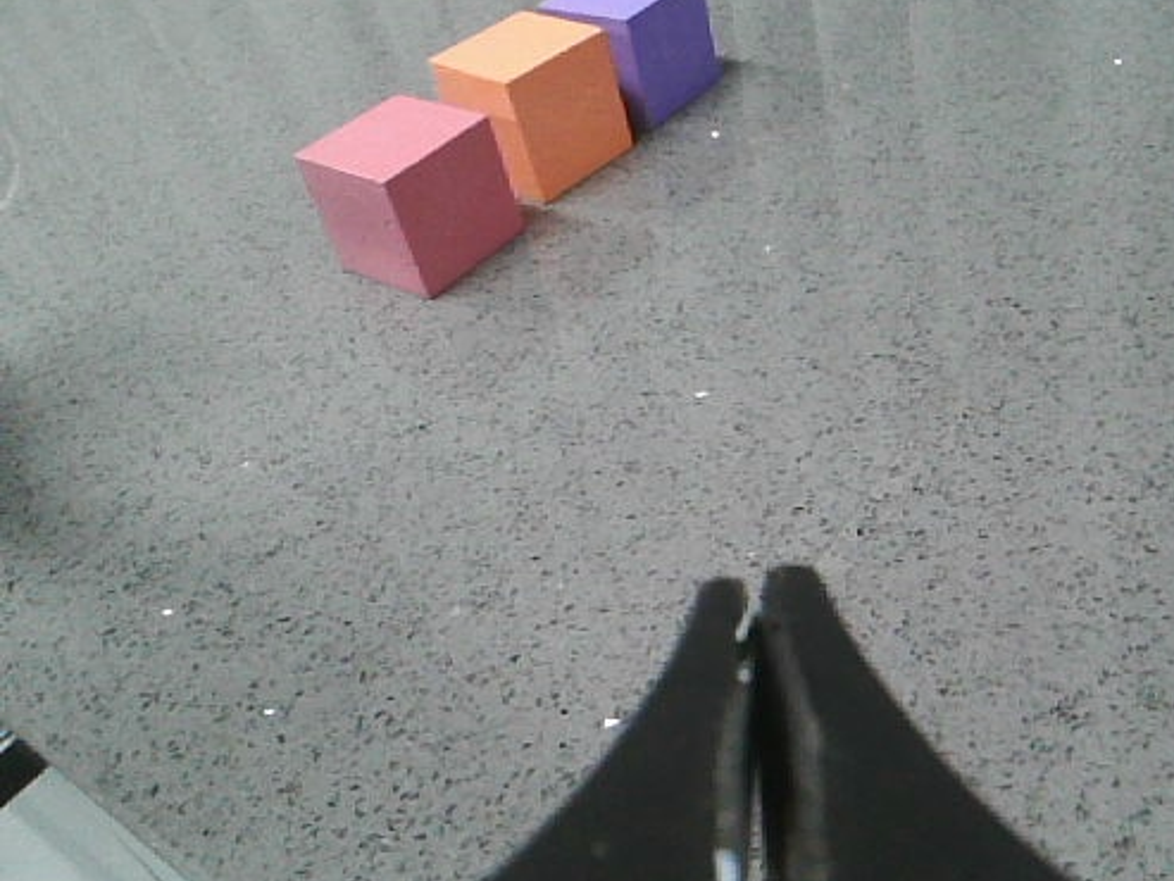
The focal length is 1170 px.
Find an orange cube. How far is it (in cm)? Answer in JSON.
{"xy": [536, 72], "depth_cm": 52.5}
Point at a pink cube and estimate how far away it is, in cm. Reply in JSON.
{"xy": [410, 189], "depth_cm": 47.6}
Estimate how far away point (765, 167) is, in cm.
54.4
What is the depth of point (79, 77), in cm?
77.5
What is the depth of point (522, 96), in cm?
52.2
